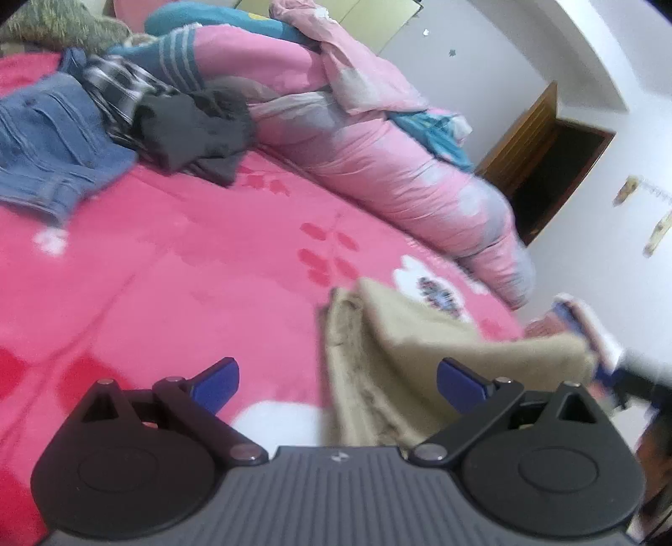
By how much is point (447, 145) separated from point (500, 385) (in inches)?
36.38

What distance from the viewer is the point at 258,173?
20.26 inches

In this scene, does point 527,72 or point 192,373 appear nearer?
point 192,373

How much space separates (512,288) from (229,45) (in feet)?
3.805

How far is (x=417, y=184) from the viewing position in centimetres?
70.6

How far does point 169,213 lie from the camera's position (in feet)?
0.888

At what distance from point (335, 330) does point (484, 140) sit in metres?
2.809

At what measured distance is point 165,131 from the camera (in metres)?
0.300

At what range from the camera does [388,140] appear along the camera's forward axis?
63.6cm

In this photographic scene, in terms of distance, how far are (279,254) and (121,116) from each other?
262 millimetres

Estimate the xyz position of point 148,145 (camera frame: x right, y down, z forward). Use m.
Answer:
(-0.224, -0.168, 0.291)

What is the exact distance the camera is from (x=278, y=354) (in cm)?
23.2

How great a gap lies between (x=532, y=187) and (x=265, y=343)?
9.230 ft

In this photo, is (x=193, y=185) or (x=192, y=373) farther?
(x=193, y=185)

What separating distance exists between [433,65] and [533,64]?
103.9 cm

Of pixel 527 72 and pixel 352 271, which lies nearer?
pixel 352 271

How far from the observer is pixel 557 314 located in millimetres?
645

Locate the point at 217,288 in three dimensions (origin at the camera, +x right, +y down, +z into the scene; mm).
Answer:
(-99, 0, 243)

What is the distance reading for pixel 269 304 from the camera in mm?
272

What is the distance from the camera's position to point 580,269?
1.511 meters

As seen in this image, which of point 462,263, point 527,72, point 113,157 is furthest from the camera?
point 527,72

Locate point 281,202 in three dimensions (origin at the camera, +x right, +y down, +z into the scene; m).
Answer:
(-0.090, -0.136, 0.477)

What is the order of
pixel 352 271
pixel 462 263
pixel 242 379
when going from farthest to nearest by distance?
pixel 462 263
pixel 352 271
pixel 242 379
